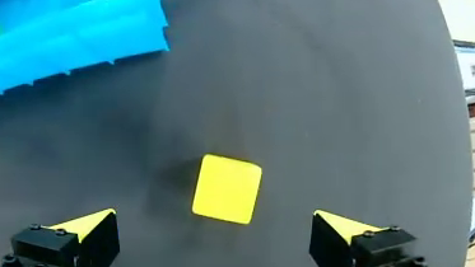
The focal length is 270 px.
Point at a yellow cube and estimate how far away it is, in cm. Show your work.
Position in the image: (228, 184)
Edge pixels: (198, 183), (256, 195)
Span in pixels = sqrt((256 - 198)^2 + (195 - 183)^2) = 59 px
Actual span ≈ 3.0 cm
Distance from the camera = focal length * actual span / span in pixels = 270 * 3.0 / 59 = 13.7 cm
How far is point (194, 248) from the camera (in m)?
0.155
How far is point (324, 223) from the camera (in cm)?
9.3
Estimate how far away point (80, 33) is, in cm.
11.5
